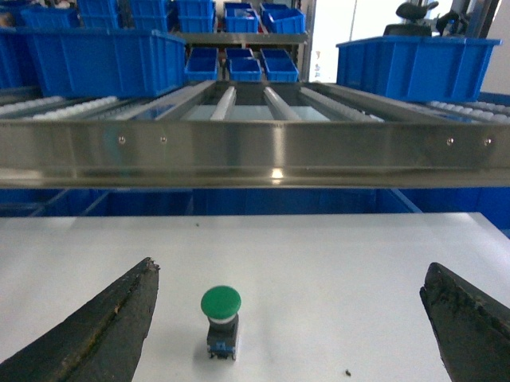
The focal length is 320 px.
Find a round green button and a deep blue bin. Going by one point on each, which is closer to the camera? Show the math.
Round green button: pixel (220, 304), depth: about 29.4 cm
Deep blue bin: pixel (406, 68), depth: about 87.8 cm
Depths: 29.4 < 87.8
Closer: round green button
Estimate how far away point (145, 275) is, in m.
0.090
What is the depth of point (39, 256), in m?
0.451
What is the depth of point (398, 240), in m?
0.506
